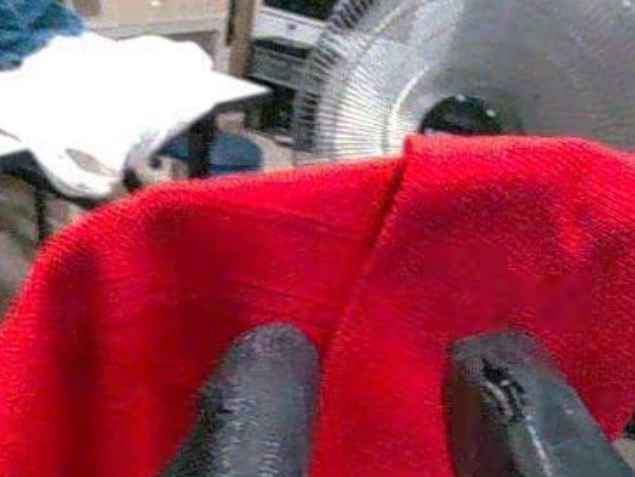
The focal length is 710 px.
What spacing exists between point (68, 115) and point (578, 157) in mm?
659

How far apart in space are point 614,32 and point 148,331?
72.9 cm

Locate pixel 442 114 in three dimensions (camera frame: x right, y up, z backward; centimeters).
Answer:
(13.8, 13.7, -79.5)

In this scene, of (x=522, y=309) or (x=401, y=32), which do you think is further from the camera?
(x=401, y=32)

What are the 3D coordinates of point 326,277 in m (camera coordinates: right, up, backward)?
(0.001, -0.007, -0.114)

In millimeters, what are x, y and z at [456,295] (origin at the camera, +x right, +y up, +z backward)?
(23, -9, -115)

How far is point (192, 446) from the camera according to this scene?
66 millimetres

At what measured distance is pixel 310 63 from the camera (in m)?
0.881

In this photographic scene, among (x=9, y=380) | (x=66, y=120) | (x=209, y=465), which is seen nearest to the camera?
(x=209, y=465)

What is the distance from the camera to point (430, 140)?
4.40 inches

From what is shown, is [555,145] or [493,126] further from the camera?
[493,126]

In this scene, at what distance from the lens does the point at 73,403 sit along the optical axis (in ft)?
0.367

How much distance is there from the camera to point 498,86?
0.788 metres

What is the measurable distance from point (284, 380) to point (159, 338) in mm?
38

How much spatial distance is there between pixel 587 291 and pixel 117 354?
0.078 m

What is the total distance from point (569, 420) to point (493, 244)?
0.047 m

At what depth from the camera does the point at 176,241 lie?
0.111m

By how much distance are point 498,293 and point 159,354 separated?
5.7cm

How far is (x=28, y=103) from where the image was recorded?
697 mm

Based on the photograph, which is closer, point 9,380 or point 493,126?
point 9,380

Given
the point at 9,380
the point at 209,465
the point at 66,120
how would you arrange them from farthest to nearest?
the point at 66,120, the point at 9,380, the point at 209,465

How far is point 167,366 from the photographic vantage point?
115 millimetres

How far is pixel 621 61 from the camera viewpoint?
2.390ft
